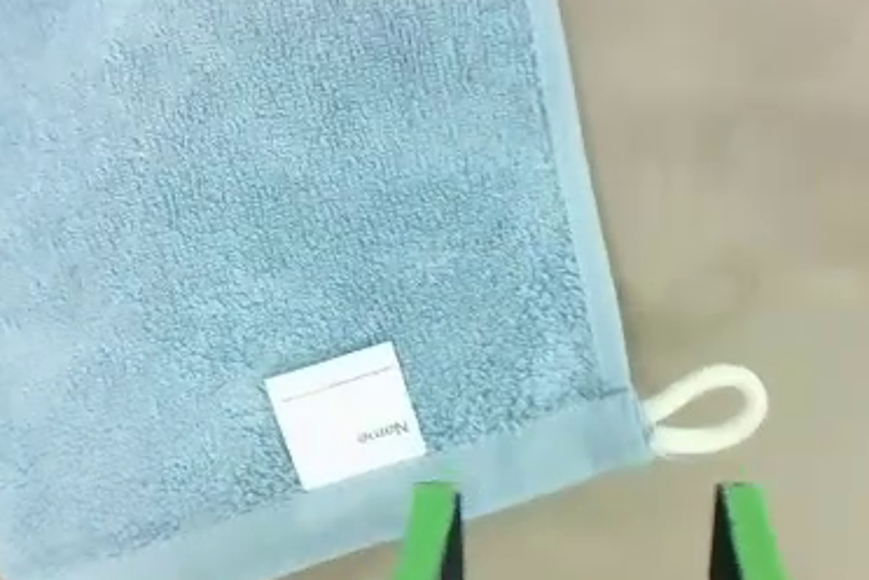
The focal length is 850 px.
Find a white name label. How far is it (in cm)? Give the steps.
Pixel: (344, 410)
Edges: (283, 436), (410, 397)
Size in pixels = sqrt((410 - 283)^2 + (436 - 397)^2) = 133 px
Actual size ≈ 3.3 cm
Distance = focal length * actual size / size in pixels = 850 * 3.3 / 133 = 21.1 cm
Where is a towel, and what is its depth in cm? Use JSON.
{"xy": [209, 90], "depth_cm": 17.2}
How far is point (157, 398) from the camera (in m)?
0.188
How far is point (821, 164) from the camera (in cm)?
22.2
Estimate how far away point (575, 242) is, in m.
0.207
